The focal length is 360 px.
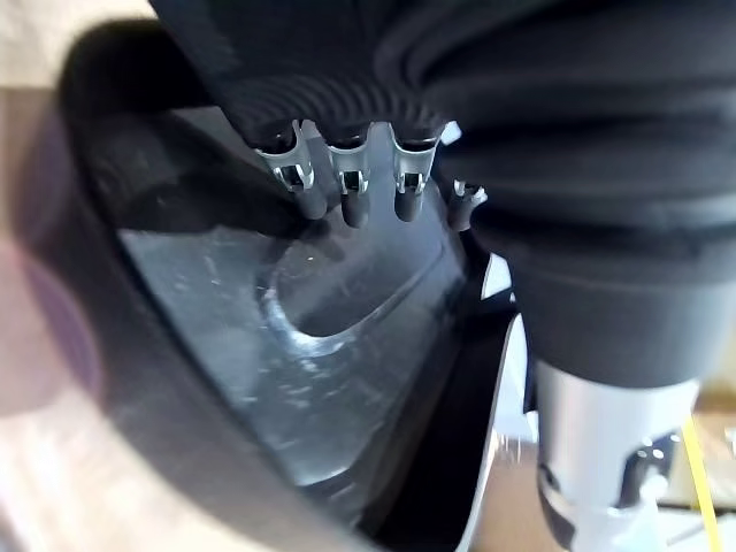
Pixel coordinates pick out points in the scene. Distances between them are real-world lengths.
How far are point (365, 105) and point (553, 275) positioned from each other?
1.91 inches

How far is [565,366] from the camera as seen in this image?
6.6cm

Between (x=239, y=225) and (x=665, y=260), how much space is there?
0.12 m

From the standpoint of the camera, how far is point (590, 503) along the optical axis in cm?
7.7

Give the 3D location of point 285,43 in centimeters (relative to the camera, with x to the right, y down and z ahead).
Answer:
(-1.5, -4.3, 6.1)

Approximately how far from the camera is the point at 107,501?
0.292ft

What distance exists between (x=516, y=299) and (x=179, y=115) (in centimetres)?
11.4

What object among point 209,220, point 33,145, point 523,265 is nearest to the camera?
point 523,265

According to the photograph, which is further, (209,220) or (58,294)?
(209,220)

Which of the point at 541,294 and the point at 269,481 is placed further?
the point at 269,481

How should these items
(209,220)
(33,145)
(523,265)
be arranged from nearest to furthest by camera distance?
(523,265), (33,145), (209,220)

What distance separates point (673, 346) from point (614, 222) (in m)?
0.02

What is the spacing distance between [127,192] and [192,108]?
0.04 meters

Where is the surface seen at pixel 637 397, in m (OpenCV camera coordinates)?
(0.045, 0.017, 0.062)

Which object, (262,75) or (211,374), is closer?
(262,75)

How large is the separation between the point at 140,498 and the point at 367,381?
91 millimetres

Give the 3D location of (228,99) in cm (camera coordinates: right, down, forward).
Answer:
(-3.1, -4.2, 7.6)

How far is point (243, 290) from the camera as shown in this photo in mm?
122

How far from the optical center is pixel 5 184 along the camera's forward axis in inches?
3.08

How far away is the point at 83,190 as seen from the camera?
84mm

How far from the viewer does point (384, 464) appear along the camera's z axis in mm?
156

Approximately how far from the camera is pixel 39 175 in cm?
8.2

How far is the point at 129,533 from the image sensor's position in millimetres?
90
